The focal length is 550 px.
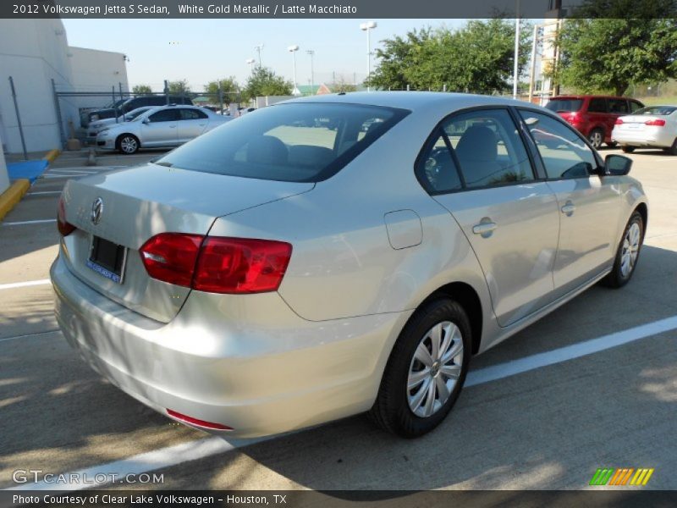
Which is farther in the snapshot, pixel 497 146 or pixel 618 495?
pixel 497 146

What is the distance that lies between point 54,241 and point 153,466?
195 inches

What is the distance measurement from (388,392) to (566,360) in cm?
174

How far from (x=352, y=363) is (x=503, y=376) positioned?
62.0 inches

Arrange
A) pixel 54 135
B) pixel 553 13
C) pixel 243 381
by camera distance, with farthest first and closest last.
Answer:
pixel 553 13 > pixel 54 135 > pixel 243 381

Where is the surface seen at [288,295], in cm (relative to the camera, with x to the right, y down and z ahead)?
(-19, 16, 212)

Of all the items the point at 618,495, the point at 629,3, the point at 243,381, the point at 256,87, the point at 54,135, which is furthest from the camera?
the point at 256,87

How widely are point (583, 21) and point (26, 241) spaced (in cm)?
2524

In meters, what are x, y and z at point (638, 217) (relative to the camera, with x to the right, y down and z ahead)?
(2.73, -0.33, 5.03)

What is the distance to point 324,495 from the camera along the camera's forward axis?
248 cm

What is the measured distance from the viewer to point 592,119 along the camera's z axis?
17.8 meters

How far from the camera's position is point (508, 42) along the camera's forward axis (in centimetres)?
3294

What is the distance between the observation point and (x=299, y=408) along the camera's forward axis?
2.23m

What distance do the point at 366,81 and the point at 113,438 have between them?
139 ft

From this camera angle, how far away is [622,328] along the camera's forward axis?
4.22 m

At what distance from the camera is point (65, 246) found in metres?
2.91

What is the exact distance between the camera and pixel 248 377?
2076mm

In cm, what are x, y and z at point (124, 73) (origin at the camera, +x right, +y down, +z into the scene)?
(-2068, -1749, 5350)

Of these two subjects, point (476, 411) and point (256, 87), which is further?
point (256, 87)

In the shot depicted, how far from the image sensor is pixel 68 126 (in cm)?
2388

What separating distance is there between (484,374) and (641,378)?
98 cm

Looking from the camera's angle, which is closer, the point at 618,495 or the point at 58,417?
the point at 618,495

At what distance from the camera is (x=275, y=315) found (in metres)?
2.10
